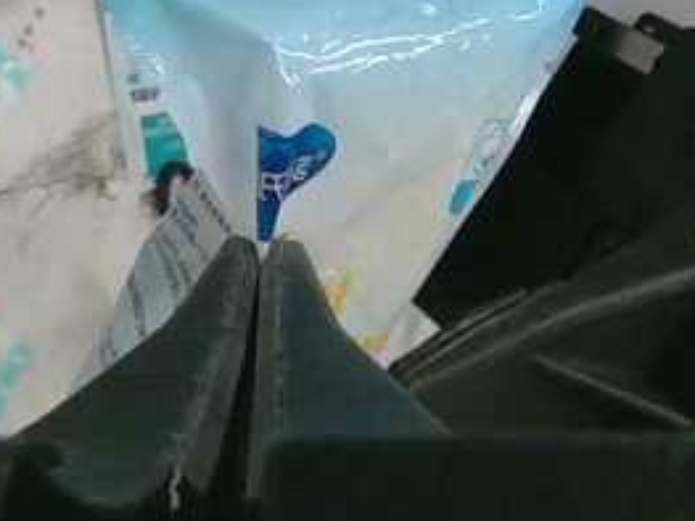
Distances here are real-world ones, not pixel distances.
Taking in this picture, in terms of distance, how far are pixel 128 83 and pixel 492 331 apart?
359mm

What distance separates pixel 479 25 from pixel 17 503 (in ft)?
0.448

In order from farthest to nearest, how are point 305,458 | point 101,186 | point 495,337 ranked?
point 101,186 > point 495,337 > point 305,458

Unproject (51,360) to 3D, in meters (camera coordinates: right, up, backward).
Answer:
(-0.131, -0.044, -0.462)

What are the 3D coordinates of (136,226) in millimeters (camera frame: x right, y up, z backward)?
(-106, 18, -515)

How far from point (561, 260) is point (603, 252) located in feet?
0.042

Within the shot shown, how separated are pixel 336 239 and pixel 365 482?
130 millimetres

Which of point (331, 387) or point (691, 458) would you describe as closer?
point (691, 458)

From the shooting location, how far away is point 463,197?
0.172m

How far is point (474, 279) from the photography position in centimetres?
27.4

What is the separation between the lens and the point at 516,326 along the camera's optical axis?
7.98 inches

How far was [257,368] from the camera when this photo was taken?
10.1 centimetres

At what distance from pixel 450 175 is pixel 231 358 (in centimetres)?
7.7

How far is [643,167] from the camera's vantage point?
0.802 ft

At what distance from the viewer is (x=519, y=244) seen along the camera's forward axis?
10.45 inches

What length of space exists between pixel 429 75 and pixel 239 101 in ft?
0.101

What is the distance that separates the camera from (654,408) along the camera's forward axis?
8.84 inches

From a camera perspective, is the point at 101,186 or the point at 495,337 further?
the point at 101,186

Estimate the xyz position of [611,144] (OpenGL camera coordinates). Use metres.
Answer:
(0.064, 0.028, -0.251)

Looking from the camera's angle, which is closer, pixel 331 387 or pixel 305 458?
pixel 305 458

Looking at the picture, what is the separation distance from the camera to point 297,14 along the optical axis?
0.149 metres

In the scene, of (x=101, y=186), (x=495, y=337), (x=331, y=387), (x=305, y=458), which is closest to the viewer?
(x=305, y=458)

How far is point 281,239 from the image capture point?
0.144m
